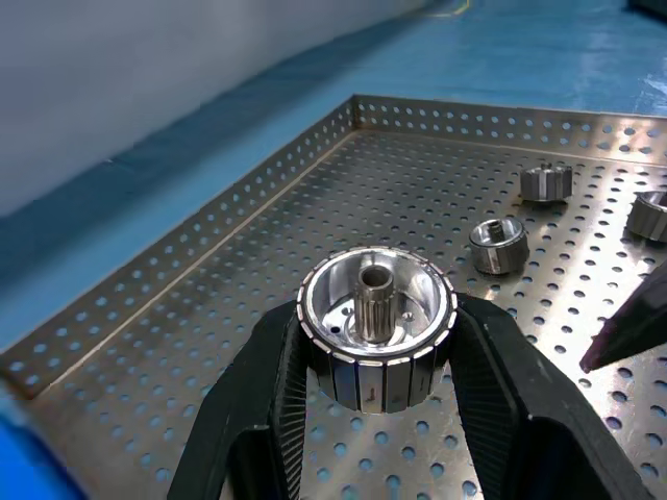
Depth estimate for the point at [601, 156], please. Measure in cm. 34.9
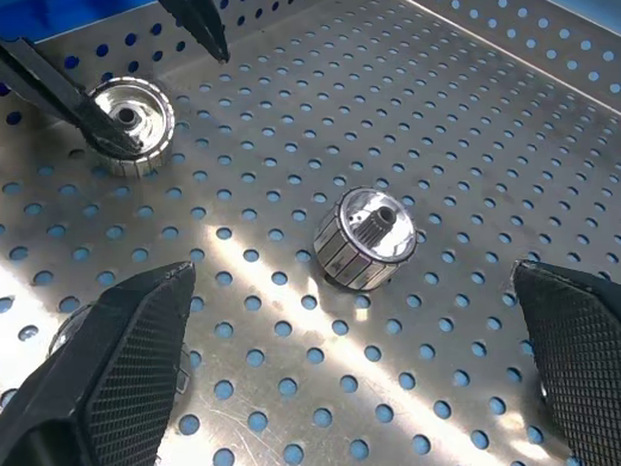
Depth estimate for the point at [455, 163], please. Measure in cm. 31.9
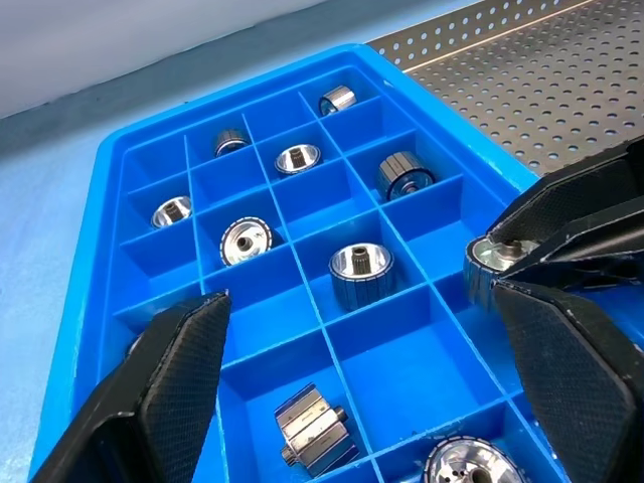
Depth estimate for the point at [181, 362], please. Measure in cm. 7.3
